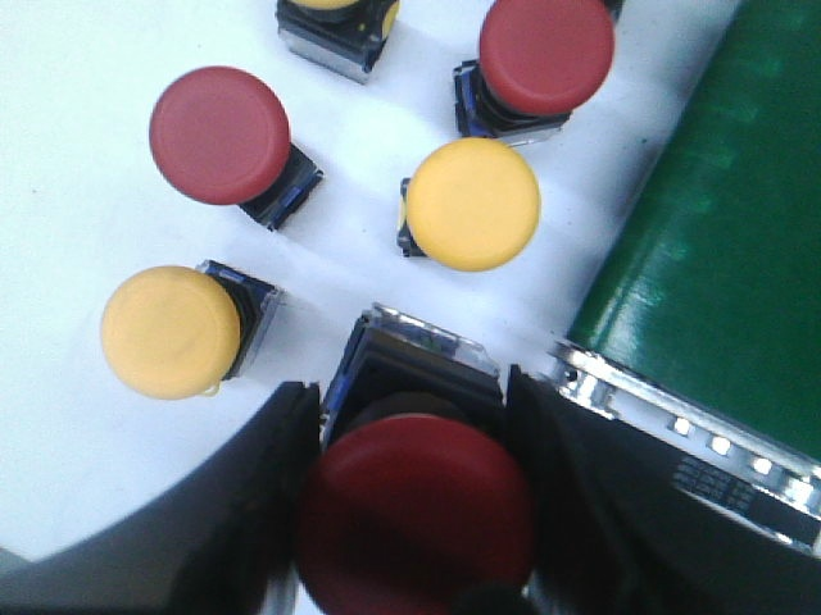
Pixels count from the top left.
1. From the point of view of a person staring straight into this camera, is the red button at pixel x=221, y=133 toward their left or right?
right
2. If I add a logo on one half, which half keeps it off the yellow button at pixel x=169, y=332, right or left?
right
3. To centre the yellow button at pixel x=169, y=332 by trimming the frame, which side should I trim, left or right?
right
